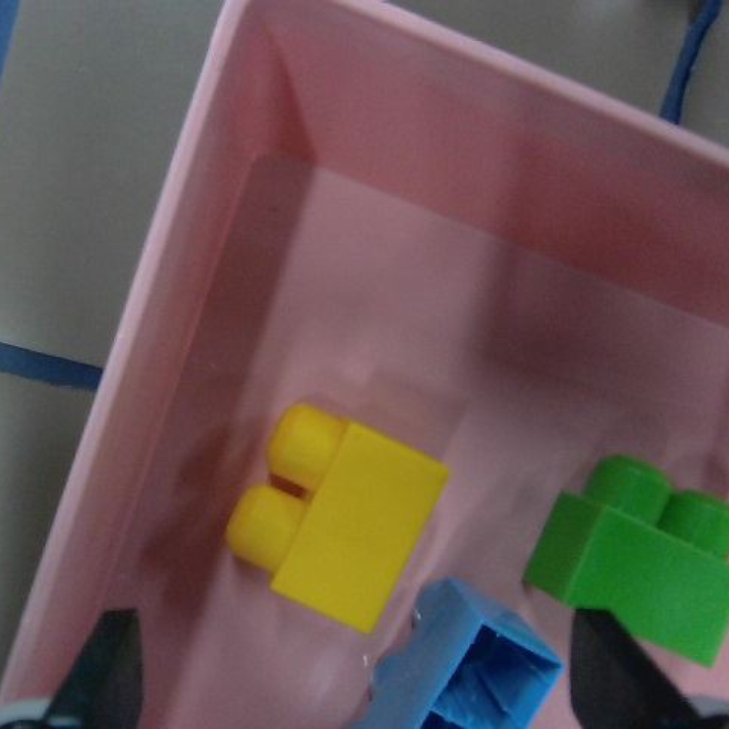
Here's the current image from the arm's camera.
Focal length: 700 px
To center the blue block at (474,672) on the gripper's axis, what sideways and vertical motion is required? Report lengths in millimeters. The alignment correction needed for the blue block at (474,672) in the end effector's frame is 46 mm right and 59 mm down.
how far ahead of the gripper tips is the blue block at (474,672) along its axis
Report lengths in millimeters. Only counting the approach direction, the blue block at (474,672) is forward of the fingertip plane by 80 mm.
